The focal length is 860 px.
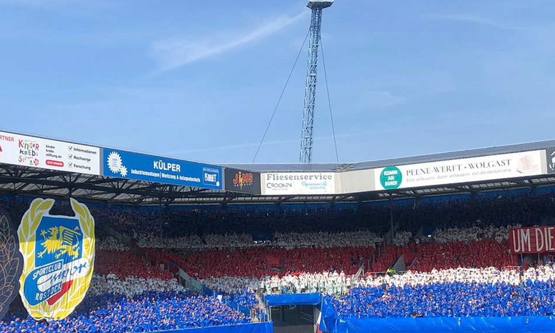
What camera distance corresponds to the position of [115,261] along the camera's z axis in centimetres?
4899

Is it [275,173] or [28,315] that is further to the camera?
[275,173]

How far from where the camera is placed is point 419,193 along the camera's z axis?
199 ft

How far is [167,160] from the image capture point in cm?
4513

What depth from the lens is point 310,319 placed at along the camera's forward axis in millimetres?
54959

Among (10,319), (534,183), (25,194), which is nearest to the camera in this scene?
(10,319)

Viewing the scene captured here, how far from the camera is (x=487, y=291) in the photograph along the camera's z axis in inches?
1961

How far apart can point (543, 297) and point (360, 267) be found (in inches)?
529

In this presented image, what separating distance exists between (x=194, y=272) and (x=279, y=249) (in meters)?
6.90

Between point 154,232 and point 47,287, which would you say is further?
point 154,232

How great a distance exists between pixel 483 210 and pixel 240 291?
1766 centimetres

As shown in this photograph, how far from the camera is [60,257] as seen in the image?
131ft

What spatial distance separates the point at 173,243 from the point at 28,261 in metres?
19.6

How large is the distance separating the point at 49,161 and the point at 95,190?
1102 cm

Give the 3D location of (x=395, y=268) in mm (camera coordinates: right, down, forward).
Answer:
(7666, 6606, 56576)

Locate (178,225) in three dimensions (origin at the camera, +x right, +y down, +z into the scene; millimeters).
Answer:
(-6767, 3980, 58447)

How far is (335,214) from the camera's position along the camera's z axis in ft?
204

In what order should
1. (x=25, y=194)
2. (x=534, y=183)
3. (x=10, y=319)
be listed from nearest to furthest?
(x=10, y=319) → (x=25, y=194) → (x=534, y=183)

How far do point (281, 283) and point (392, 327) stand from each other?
848 cm

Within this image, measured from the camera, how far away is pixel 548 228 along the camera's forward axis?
176ft

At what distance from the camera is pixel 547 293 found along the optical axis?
4721cm

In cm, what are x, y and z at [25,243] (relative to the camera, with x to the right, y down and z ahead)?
(-1125, 344, 3817)

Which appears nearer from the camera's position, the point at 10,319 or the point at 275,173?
the point at 10,319
